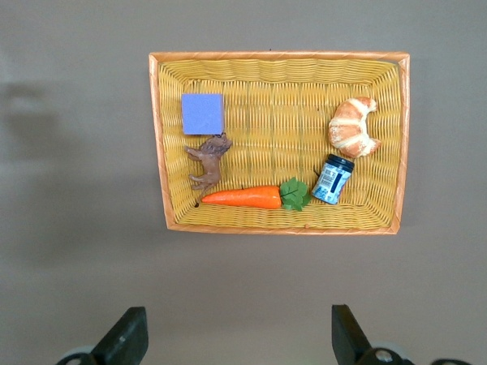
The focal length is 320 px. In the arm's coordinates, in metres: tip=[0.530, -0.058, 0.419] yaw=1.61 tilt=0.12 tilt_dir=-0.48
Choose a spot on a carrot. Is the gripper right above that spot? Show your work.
Carrot: at (264, 196)
Where the gripper would land: (267, 179)
Gap right in the image ≈ -0.004 m
Gap up in the image ≈ -0.026 m
Image right, in the arm's axes = (cos(yaw), sin(yaw)) = (cos(1.61), sin(1.61)) = (-0.039, 0.999)
Image up, in the arm's axes = (-sin(yaw), cos(yaw)) = (-0.999, -0.039)
Move = gap right × image right + gap up × image up = -0.004 × (-0.039, 0.999) + (-0.026) × (-0.999, -0.039) = (0.026, -0.003) m
Goal = tip + move = (0.530, -0.058) + (0.026, -0.003) = (0.556, -0.061) m
Length of the move = √(0.026² + (-0.003)²) = 0.026 m
Lined up (within 0.02 m)? 0.026 ≥ 0.02, so no
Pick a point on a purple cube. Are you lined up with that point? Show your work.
Purple cube: at (203, 109)
Where the gripper would land: (267, 179)
Gap right in the image ≈ -0.093 m
Gap up in the image ≈ 0.119 m
Image right, in the arm's axes = (cos(yaw), sin(yaw)) = (cos(1.61), sin(1.61)) = (-0.039, 0.999)
Image up, in the arm's axes = (-sin(yaw), cos(yaw)) = (-0.999, -0.039)
Move = gap right × image right + gap up × image up = -0.093 × (-0.039, 0.999) + 0.119 × (-0.999, -0.039) = (-0.115, -0.098) m
Goal = tip + move = (0.530, -0.058) + (-0.115, -0.098) = (0.415, -0.156) m
Length of the move = √((-0.115)² + (-0.098)²) = 0.151 m
Lined up (within 0.02 m)? 0.151 ≥ 0.02, so no
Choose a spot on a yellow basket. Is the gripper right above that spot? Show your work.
Yellow basket: at (282, 96)
Where the gripper would land: (267, 179)
Gap right in the image ≈ 0.027 m
Gap up in the image ≈ 0.141 m
Image right, in the arm's axes = (cos(yaw), sin(yaw)) = (cos(1.61), sin(1.61)) = (-0.039, 0.999)
Image up, in the arm's axes = (-sin(yaw), cos(yaw)) = (-0.999, -0.039)
Move = gap right × image right + gap up × image up = 0.027 × (-0.039, 0.999) + 0.141 × (-0.999, -0.039) = (-0.142, 0.021) m
Goal = tip + move = (0.530, -0.058) + (-0.142, 0.021) = (0.388, -0.037) m
Length of the move = √((-0.142)² + 0.021²) = 0.144 m
Lined up (within 0.02 m)? 0.144 ≥ 0.02, so no
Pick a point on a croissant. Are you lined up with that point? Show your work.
Croissant: at (349, 137)
Where the gripper would land: (267, 179)
Gap right in the image ≈ 0.134 m
Gap up in the image ≈ 0.075 m
Image right, in the arm's axes = (cos(yaw), sin(yaw)) = (cos(1.61), sin(1.61)) = (-0.039, 0.999)
Image up, in the arm's axes = (-sin(yaw), cos(yaw)) = (-0.999, -0.039)
Move = gap right × image right + gap up × image up = 0.134 × (-0.039, 0.999) + 0.075 × (-0.999, -0.039) = (-0.080, 0.131) m
Goal = tip + move = (0.530, -0.058) + (-0.080, 0.131) = (0.450, 0.073) m
Length of the move = √((-0.080)² + 0.131²) = 0.153 m
Lined up (within 0.02 m)? 0.153 ≥ 0.02, so no
